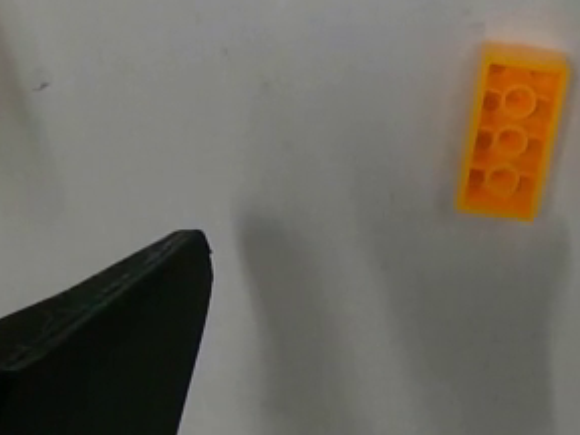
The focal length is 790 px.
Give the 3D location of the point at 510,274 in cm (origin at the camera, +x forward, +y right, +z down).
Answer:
(16.7, 4.8, 1.3)

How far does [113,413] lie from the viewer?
11.4 cm

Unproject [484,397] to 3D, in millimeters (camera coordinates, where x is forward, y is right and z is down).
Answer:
(183, 46, 42)

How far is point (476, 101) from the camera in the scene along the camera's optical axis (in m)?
0.144

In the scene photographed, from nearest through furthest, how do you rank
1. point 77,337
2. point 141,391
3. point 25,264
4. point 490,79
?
point 77,337 → point 141,391 → point 490,79 → point 25,264

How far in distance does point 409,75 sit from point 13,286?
0.102 metres

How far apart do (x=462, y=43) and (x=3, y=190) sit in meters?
0.101

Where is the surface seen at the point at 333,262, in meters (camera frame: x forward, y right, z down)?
(0.173, 0.010, 0.010)

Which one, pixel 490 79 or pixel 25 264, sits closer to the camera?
pixel 490 79

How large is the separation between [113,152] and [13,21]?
31 mm

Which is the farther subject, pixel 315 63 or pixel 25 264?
pixel 25 264

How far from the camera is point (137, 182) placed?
0.563 ft

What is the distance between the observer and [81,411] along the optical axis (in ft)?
0.341

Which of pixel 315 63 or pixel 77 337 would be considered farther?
pixel 315 63

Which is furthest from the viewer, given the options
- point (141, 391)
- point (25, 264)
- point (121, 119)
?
point (25, 264)

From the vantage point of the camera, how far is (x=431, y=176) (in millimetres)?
159

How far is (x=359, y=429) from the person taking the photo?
19.3 cm

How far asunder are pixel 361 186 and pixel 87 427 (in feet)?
0.252

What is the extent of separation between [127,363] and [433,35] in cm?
7.9

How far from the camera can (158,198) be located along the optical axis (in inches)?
6.80

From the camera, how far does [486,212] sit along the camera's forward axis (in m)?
0.154

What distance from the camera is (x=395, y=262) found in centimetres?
17.0

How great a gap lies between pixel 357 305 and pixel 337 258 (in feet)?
0.041
